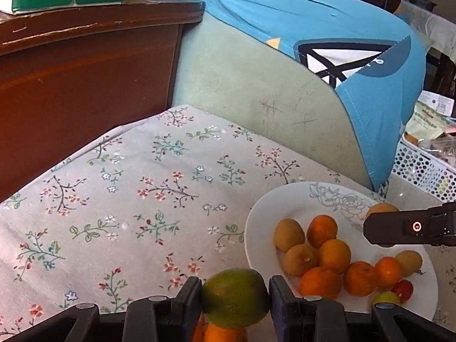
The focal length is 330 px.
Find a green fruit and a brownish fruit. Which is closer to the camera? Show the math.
Green fruit: pixel (236, 299), depth ≈ 14.0 cm
Brownish fruit: pixel (288, 235), depth ≈ 28.5 cm
Depths: 14.0 < 28.5
Closer: green fruit
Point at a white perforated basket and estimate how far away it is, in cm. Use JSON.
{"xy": [415, 166], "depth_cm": 115.7}
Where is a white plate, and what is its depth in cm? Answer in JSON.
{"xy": [300, 200], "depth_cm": 34.9}
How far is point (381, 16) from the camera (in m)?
0.313
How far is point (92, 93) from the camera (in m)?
0.327
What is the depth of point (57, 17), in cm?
22.0
